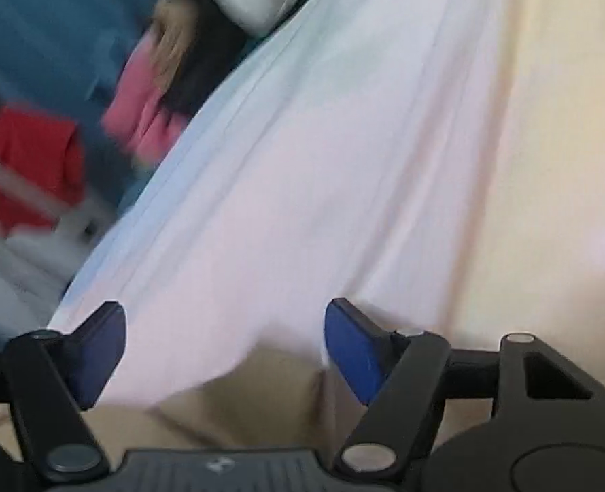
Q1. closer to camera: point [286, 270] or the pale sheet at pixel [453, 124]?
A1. The pale sheet at pixel [453, 124].

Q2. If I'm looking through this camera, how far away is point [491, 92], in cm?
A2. 16.2 cm.

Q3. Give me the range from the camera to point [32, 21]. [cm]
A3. 110.8 cm.

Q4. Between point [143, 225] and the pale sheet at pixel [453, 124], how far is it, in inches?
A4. 9.6 in.

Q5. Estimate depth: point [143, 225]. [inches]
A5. 13.6 in.

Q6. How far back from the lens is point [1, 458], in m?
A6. 0.052 m.

